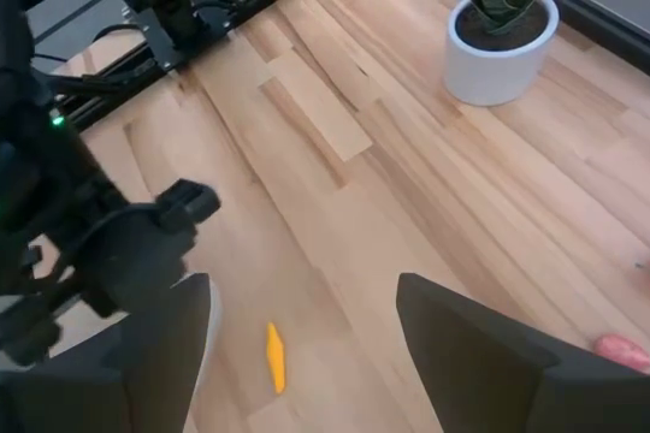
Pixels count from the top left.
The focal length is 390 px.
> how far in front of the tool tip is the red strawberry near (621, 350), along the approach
15.5cm
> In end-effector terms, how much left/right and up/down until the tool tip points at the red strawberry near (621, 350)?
right by 26.5cm / down by 14.9cm
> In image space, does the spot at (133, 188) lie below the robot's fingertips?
no
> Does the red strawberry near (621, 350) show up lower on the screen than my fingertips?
yes
